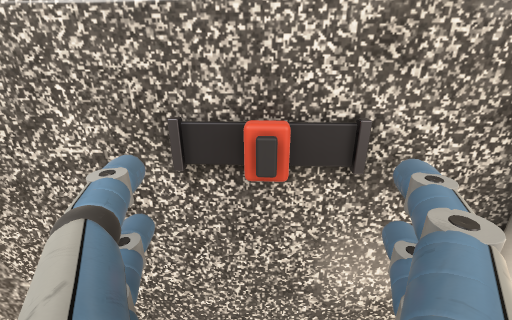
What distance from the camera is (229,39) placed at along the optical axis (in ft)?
0.78

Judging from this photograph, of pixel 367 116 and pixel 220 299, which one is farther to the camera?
pixel 220 299

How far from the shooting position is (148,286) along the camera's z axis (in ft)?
1.18

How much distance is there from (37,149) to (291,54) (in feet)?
1.05

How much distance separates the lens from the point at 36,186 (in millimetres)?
310

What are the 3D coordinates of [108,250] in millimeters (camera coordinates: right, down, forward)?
(-38, 24, 62)

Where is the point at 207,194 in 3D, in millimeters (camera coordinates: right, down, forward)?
(-61, 43, 300)

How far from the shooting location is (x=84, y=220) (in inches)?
2.74

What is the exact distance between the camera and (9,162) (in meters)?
0.30

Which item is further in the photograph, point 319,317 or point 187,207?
point 319,317

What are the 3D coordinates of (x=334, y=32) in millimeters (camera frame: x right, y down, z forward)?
(76, -123, 230)

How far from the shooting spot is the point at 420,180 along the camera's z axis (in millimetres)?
98

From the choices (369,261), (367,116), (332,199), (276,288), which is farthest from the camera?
(276,288)

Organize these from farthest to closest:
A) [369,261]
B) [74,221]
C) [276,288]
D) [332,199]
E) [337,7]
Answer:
[276,288]
[369,261]
[332,199]
[337,7]
[74,221]

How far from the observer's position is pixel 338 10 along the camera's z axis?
224 millimetres

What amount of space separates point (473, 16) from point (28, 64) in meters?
0.45

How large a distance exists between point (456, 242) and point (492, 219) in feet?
1.09

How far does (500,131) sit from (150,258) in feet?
1.49

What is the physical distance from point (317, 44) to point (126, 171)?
21.0cm

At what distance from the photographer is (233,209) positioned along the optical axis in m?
0.30

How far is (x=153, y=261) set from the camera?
0.34 metres

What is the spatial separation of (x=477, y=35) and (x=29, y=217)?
0.56 meters
